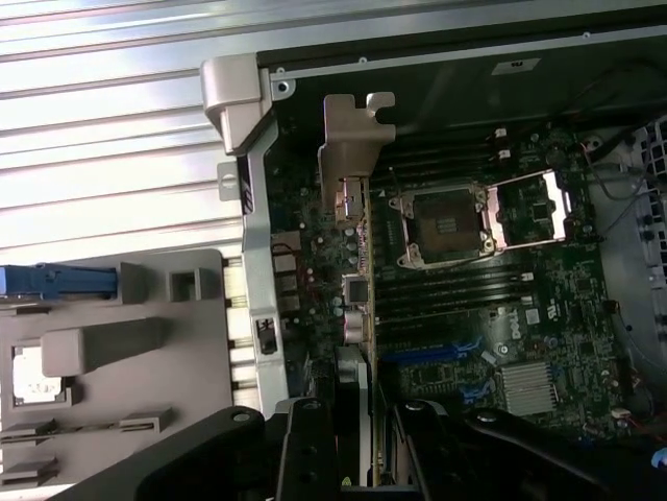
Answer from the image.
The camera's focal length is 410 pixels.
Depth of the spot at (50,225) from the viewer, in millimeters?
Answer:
407 millimeters
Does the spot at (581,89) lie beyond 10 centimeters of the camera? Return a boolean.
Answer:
True
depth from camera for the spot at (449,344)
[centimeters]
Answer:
37.6 centimeters
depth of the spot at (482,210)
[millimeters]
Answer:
383 millimeters
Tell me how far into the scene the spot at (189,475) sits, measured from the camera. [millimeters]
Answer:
84 millimeters
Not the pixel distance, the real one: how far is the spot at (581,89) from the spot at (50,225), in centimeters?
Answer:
50.3 centimeters
